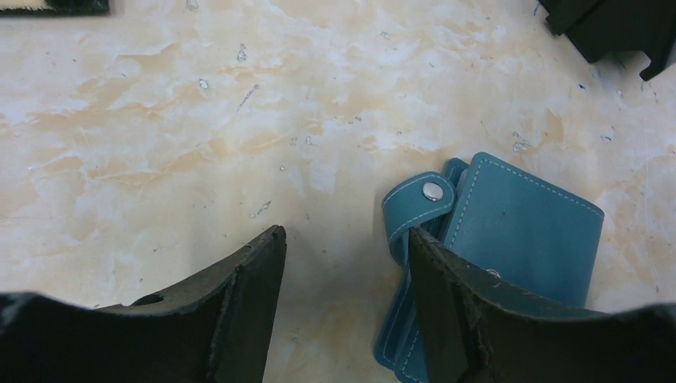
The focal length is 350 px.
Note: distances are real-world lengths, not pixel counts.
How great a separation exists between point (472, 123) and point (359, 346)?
12.7 cm

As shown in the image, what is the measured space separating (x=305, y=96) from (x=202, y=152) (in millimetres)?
57

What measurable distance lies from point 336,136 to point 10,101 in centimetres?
14.6

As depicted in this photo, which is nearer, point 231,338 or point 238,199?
point 231,338

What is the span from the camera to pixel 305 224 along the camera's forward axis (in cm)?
15.8

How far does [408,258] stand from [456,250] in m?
0.020

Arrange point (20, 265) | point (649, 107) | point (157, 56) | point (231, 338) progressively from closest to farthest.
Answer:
point (231, 338) < point (20, 265) < point (157, 56) < point (649, 107)

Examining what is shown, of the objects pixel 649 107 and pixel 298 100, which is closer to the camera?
pixel 298 100

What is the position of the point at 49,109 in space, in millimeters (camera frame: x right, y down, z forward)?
(-132, -37, 153)

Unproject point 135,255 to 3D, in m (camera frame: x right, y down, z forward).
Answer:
(-0.087, 0.027, 0.143)

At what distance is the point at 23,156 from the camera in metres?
0.146

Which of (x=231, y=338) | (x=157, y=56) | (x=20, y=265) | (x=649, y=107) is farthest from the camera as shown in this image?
(x=649, y=107)

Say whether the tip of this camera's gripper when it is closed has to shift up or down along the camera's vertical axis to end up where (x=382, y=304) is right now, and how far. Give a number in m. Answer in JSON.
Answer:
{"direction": "down", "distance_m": 0.031}

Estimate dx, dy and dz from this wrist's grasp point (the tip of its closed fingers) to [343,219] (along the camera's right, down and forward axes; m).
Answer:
(0.000, -0.006, 0.012)

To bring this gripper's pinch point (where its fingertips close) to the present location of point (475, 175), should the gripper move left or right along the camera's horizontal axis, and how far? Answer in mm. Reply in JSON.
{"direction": "right", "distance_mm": 58}

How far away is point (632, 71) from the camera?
213 millimetres

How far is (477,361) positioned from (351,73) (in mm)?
150

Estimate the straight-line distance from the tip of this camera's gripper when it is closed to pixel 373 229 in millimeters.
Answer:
19

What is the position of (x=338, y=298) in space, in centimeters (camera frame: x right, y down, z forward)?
(-0.2, 4.7, 15.1)

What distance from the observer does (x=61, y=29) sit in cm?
16.3

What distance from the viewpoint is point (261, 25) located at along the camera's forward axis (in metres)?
0.180

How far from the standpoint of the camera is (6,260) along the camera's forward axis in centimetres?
13.6

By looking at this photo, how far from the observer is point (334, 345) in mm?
146

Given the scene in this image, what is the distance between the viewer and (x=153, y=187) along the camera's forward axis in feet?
0.497

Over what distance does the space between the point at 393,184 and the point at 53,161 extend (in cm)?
15.2

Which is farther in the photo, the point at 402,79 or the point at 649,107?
the point at 649,107

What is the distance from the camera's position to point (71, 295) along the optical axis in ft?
0.447
